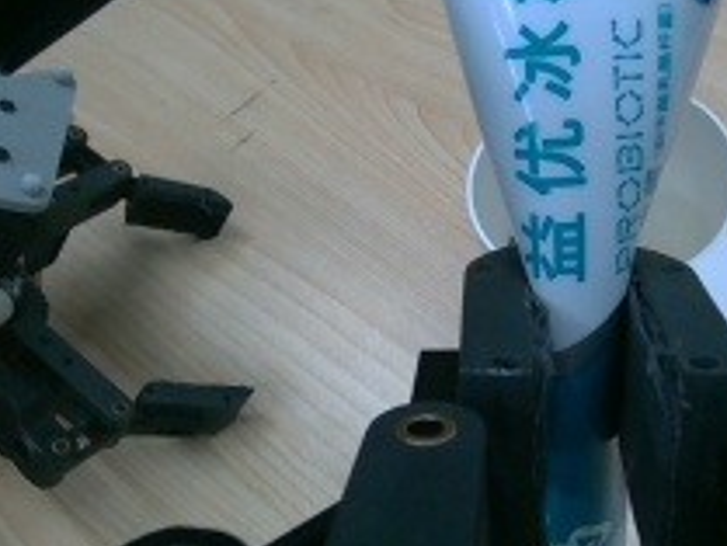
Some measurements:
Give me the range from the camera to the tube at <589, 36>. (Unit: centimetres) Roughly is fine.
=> 7 centimetres
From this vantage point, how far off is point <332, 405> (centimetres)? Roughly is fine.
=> 30 centimetres
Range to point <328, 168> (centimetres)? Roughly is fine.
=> 36 centimetres
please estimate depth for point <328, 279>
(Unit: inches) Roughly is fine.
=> 13 inches
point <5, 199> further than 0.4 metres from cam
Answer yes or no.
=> no
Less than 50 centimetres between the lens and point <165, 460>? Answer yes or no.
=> yes
